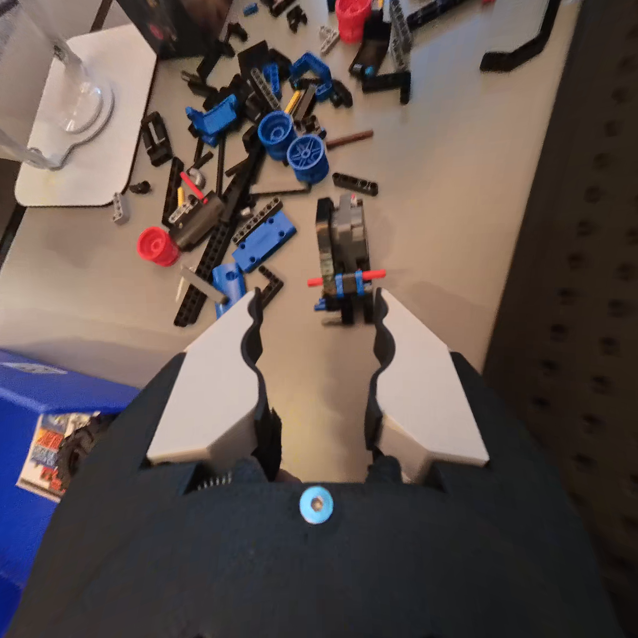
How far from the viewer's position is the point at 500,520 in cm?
5.0

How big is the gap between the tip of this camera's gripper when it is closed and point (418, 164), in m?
0.143

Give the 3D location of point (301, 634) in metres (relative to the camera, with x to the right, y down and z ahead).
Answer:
(-0.002, 0.043, 0.036)

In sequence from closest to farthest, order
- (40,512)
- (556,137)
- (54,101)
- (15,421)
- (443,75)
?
(556,137)
(443,75)
(40,512)
(15,421)
(54,101)

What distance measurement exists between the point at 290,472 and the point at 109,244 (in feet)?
0.924

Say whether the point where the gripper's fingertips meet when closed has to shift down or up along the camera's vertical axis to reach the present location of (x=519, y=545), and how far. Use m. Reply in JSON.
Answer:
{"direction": "down", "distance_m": 0.055}

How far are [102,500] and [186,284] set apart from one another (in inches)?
8.32

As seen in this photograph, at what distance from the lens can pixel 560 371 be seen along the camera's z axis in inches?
5.93

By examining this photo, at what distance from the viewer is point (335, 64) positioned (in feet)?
0.794

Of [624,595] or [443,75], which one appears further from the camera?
[443,75]

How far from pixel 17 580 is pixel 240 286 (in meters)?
0.324

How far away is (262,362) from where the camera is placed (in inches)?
8.48

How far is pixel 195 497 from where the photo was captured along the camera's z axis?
0.164 ft

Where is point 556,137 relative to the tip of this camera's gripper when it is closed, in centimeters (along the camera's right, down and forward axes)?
(15.6, -10.4, 2.5)

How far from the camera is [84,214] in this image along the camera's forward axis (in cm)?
29.0

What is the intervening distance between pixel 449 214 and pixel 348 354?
12.8 cm

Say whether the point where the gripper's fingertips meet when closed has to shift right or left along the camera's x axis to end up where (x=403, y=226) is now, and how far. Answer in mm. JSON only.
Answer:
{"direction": "right", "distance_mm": 65}

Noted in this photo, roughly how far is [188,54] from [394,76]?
0.744 ft

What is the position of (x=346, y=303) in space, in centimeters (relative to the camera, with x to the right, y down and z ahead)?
(1.9, -1.1, 18.7)

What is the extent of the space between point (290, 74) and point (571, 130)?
0.231 meters

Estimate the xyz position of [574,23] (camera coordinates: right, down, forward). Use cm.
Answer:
(18.7, -21.6, 19.6)

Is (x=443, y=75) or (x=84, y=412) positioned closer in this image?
(x=84, y=412)

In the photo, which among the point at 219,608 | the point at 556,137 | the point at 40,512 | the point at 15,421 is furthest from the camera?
the point at 15,421

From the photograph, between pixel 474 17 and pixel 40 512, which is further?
pixel 40 512

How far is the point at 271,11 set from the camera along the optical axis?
0.867 ft

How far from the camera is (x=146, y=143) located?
27.5cm

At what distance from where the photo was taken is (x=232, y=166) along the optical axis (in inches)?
9.72
